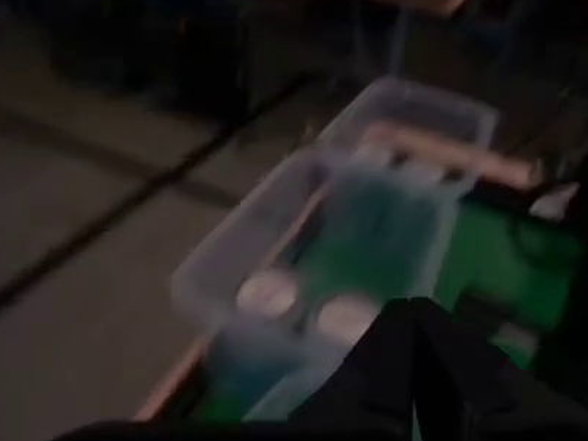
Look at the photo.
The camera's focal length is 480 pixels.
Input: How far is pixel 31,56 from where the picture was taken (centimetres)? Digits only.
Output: 305.0
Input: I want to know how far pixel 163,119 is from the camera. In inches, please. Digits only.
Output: 102.1
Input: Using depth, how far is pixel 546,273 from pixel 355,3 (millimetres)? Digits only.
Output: 2365
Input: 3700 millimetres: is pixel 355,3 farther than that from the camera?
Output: nope
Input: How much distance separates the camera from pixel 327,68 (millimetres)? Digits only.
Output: 3081
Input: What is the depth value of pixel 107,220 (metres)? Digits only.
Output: 1.928
